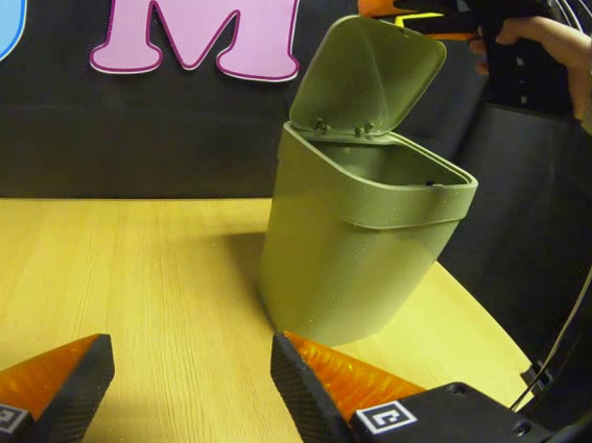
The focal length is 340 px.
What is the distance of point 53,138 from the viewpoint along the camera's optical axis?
1.426 feet

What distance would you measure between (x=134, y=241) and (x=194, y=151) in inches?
8.46

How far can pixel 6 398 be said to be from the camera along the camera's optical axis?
6.3cm

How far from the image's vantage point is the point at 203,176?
24.48 inches

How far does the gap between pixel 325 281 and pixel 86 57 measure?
18.84 inches

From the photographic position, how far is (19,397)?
2.62 inches

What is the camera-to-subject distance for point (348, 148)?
0.470 m

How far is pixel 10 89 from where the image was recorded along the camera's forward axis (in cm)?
33.5

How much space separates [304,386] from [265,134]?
0.557 metres

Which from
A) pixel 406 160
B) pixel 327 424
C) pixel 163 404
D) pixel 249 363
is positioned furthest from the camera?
pixel 406 160

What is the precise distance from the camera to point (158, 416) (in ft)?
0.903

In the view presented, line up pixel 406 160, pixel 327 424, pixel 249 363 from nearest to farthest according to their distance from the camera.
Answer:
pixel 327 424 → pixel 249 363 → pixel 406 160

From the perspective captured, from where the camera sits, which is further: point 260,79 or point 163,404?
point 260,79

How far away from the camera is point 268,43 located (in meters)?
0.477

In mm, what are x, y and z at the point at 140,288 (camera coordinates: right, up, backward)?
(-212, -113, -427)

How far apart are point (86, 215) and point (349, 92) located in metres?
0.508

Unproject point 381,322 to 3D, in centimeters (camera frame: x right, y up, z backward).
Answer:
(12.7, -15.7, -43.9)

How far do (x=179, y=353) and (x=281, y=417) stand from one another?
151mm

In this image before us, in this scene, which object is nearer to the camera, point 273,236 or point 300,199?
point 300,199

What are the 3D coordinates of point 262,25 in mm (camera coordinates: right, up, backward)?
(-29, 352, -452)

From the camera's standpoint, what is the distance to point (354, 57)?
0.321 m

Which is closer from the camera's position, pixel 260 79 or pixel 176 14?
pixel 176 14

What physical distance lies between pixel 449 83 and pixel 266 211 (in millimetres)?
584
